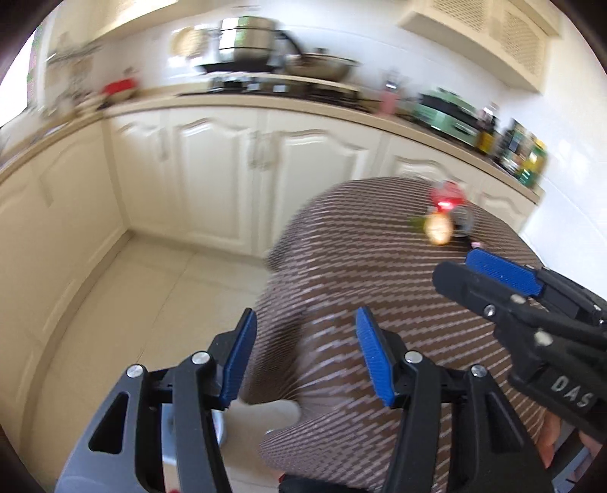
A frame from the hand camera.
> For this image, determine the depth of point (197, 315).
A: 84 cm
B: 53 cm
A
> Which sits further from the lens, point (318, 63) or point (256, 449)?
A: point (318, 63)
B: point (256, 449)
A
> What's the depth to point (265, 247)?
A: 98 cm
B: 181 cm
A
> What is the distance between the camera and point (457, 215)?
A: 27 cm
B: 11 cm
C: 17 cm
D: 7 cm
A
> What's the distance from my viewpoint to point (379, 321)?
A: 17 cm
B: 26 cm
A
